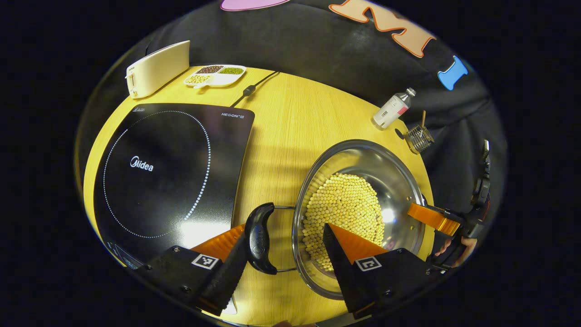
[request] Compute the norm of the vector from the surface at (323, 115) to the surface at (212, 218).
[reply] 0.32 m
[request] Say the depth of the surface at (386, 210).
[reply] 0.21 m
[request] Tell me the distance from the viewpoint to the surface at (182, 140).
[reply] 0.14 m
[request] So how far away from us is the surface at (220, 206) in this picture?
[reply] 0.13 m
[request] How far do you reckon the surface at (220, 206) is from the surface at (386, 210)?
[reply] 0.26 m
